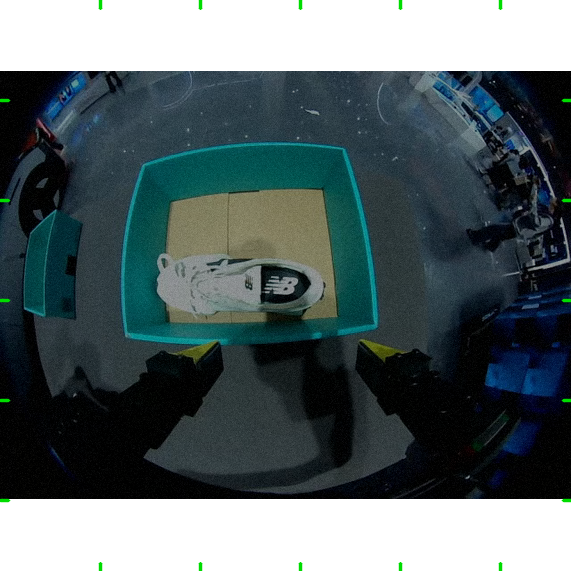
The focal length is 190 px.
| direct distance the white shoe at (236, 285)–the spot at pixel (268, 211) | 19.5 cm. |
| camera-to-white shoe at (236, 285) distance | 25.4 cm. |
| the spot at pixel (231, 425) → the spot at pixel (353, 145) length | 82.8 cm. |
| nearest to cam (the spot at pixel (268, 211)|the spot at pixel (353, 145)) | The spot at pixel (268, 211). |
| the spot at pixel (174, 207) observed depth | 35.1 cm. |
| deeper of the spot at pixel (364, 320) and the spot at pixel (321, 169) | The spot at pixel (321, 169). |
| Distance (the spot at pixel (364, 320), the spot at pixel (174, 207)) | 43.9 cm. |
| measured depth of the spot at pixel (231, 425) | 31.5 cm. |
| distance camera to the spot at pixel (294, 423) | 33.3 cm. |
